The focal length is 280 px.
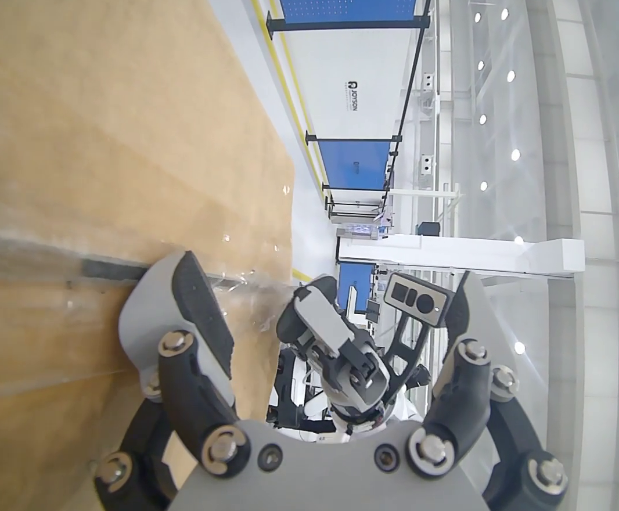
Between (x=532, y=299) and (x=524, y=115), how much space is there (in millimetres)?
3399

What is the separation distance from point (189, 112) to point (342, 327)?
15.2 centimetres

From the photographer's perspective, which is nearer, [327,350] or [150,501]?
[150,501]

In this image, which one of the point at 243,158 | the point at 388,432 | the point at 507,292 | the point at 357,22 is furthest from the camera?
the point at 507,292

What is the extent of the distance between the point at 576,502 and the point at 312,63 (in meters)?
6.586

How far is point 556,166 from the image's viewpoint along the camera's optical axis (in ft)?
14.337

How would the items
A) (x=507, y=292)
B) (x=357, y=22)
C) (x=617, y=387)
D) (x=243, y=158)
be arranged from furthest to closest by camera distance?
(x=507, y=292)
(x=617, y=387)
(x=357, y=22)
(x=243, y=158)

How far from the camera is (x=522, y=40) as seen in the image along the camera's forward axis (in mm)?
4644

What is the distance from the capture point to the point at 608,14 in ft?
11.463

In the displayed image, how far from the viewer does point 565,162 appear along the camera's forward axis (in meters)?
4.270

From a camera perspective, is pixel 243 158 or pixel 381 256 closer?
pixel 243 158

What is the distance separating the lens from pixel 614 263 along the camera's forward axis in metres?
3.650

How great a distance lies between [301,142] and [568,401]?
18.377 ft

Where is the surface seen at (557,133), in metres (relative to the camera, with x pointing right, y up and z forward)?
(4.302, 2.140, 4.381)

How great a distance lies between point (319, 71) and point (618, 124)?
477.4 centimetres

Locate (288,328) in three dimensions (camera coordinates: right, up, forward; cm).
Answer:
(-1.5, -5.2, 19.9)

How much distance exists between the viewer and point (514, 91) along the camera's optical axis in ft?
15.996

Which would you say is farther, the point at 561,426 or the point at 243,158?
the point at 561,426

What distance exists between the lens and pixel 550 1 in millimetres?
4075

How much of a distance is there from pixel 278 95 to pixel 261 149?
2.650 m

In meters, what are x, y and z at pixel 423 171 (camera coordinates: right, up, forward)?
(2.441, 1.801, 5.820)

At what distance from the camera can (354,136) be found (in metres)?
3.377

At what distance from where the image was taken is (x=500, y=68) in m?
5.129
